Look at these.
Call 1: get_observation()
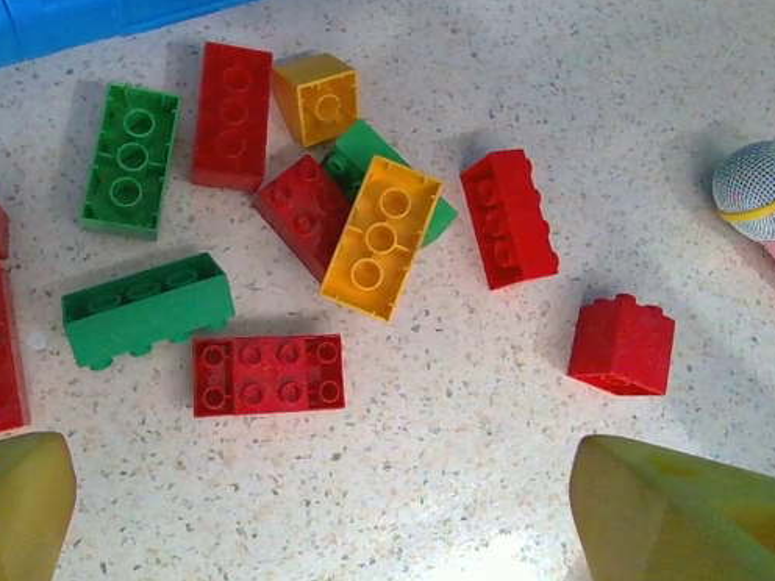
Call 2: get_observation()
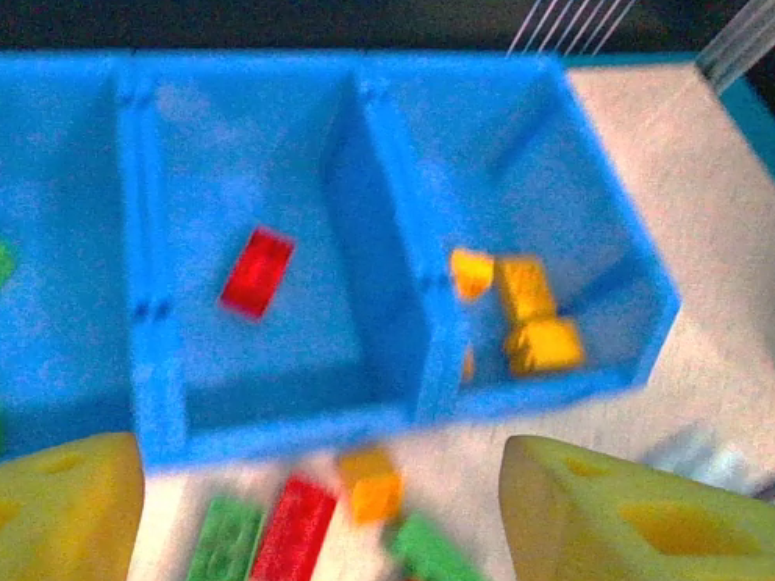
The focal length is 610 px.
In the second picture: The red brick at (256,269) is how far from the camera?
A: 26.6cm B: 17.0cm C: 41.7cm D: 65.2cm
C
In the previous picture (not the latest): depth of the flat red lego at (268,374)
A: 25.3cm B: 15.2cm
A
